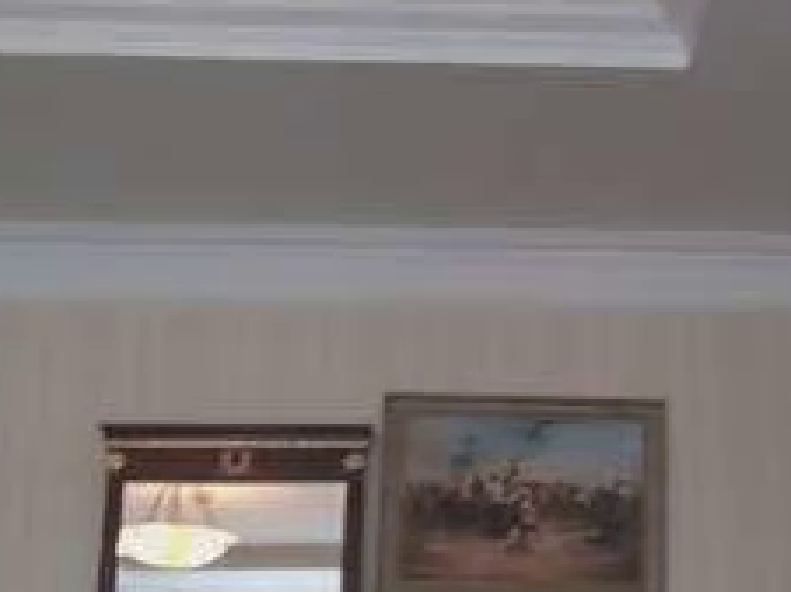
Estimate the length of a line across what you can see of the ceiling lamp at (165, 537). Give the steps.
True span ~ 26.0 cm
Edges: (130, 560), (213, 507)
Apparent span = sqrt((213 - 130)**2 + (560 - 507)**2) = 98 px
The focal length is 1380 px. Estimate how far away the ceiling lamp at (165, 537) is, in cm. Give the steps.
Depth = focal length * true span / apparent span = 1380 * 26.0 / 98 = 366.1 cm
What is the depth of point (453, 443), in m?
3.93
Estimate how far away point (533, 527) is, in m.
3.88
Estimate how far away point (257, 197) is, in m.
3.83
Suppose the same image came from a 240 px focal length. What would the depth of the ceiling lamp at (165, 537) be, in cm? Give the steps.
Depth = focal length * true span / apparent span = 240 * 26.0 / 98 = 63.7 cm
